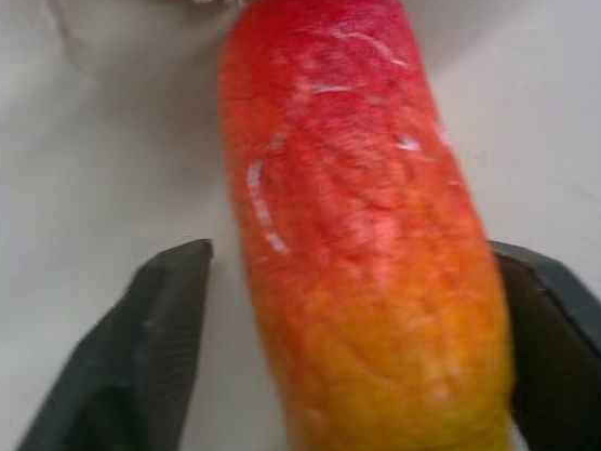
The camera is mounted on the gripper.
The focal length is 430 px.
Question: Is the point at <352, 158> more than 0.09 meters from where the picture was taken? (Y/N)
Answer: N

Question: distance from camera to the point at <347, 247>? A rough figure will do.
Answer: Maybe 0.06 meters.

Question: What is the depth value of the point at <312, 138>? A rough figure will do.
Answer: Depth: 0.07 meters.

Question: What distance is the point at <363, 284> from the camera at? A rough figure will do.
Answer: Roughly 0.06 meters.

